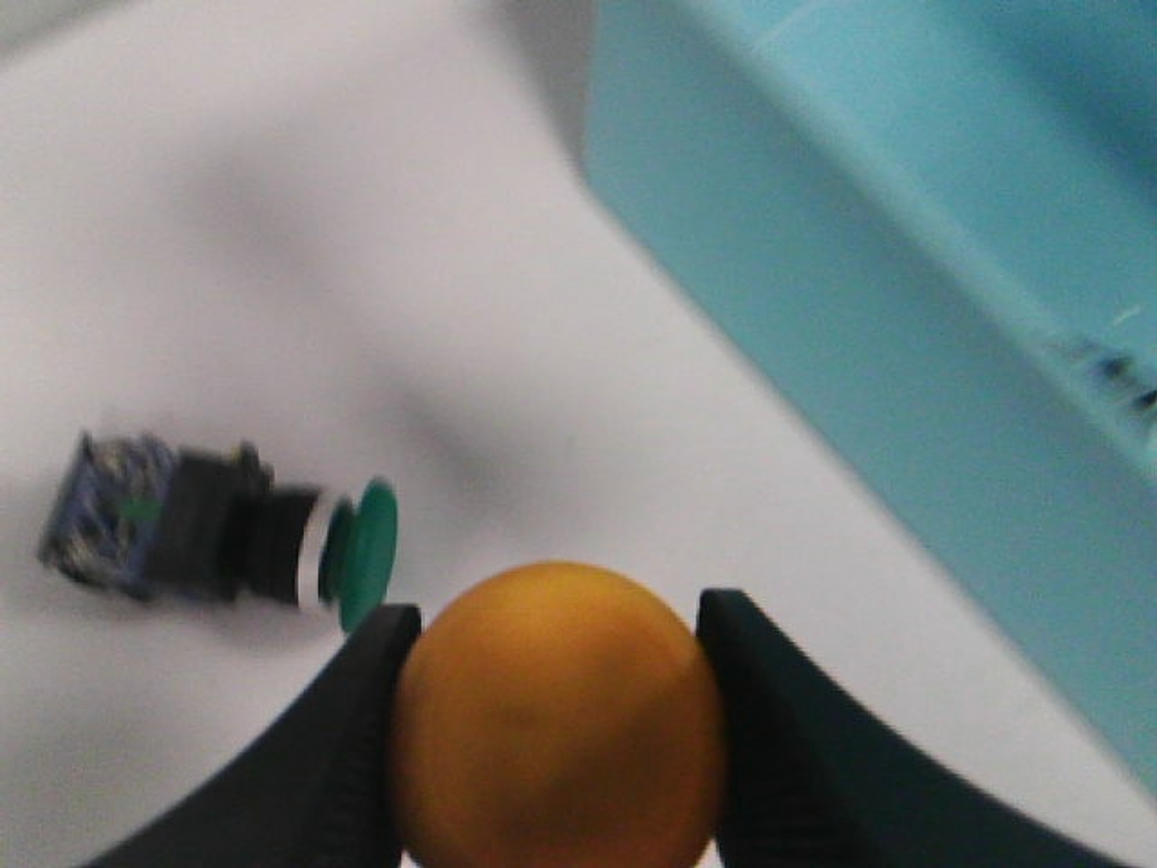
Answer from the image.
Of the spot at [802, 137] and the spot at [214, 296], the spot at [214, 296] is lower.
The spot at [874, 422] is 3 centimetres above the work surface.
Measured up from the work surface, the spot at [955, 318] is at 9 centimetres.
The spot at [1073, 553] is 6 centimetres above the work surface.
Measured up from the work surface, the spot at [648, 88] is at 7 centimetres.
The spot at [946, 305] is 9 centimetres above the work surface.
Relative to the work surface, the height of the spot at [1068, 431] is 9 centimetres.
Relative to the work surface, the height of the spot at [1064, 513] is 7 centimetres.
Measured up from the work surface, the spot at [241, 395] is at 0 centimetres.
